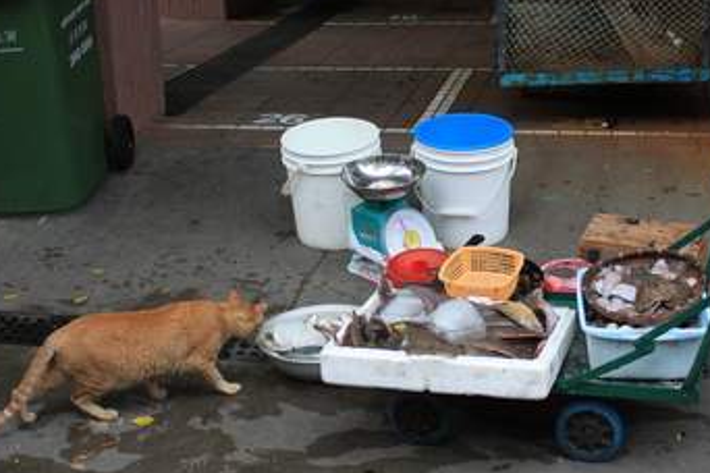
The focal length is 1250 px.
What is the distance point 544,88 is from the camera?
797 centimetres

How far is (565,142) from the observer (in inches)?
287

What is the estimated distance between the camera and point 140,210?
257 inches

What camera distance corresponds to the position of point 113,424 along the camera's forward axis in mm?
4458

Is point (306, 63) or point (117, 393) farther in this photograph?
point (306, 63)

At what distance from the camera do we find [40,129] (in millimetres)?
6235

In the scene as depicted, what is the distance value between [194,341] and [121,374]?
10.7 inches

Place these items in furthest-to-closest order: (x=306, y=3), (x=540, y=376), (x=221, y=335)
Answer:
(x=306, y=3)
(x=221, y=335)
(x=540, y=376)

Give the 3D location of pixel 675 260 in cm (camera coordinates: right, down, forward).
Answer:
(112, 8, 431)

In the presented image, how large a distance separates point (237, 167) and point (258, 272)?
5.17 feet

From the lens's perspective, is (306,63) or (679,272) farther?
(306,63)

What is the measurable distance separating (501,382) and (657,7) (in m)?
4.00

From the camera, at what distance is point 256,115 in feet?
26.8

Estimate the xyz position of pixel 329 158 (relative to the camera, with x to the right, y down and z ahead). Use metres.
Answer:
(-0.12, -0.35, 5.67)

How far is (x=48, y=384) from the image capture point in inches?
174

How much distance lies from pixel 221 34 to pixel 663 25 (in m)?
4.93

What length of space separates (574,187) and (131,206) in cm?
231

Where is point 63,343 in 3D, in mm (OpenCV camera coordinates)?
(-992, 363, 4352)

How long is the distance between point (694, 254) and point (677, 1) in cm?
269

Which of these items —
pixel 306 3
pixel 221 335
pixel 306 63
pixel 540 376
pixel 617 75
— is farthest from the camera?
pixel 306 3

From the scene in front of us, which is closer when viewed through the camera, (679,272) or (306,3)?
(679,272)

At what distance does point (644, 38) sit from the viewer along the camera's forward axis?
7.20m

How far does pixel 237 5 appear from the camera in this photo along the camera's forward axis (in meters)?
11.8
